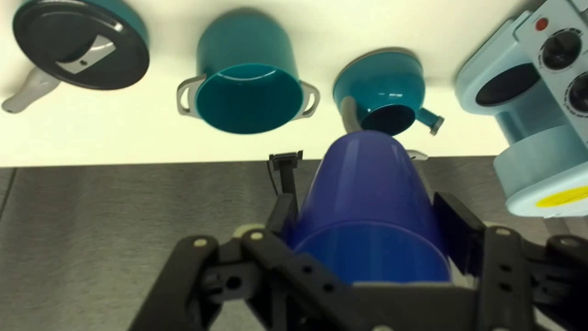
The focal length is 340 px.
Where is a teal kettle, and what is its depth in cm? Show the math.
Position in the image: (383, 85)
Endpoints: (366, 54), (398, 133)
Apparent span = sqrt((398 - 366)^2 + (133 - 54)^2) = 85 px
Physical span: about 11.5 cm
Depth = focal length * physical span / apparent span = 340 * 11.5 / 85 = 46.0 cm
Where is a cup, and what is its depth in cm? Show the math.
Position in the image: (368, 184)
Endpoints: (302, 206), (432, 206)
Apparent span = 432 - 302 = 130 px
Physical span: about 5.9 cm
Depth = focal length * physical span / apparent span = 340 * 5.9 / 130 = 15.4 cm
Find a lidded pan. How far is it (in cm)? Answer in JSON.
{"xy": [82, 44], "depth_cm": 32.3}
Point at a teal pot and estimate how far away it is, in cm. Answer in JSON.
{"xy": [251, 98], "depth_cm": 42.1}
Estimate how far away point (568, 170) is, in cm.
40.0
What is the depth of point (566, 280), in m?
0.11
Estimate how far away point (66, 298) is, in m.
0.74
